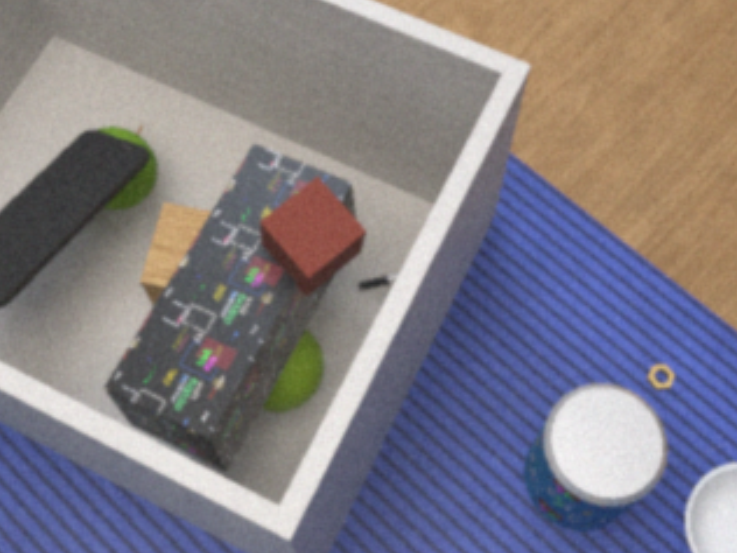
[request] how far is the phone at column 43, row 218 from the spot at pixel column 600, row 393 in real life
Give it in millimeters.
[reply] 381 mm
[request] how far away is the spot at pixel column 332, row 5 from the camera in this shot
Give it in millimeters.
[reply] 682 mm
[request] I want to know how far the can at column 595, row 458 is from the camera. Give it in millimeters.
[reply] 694 mm
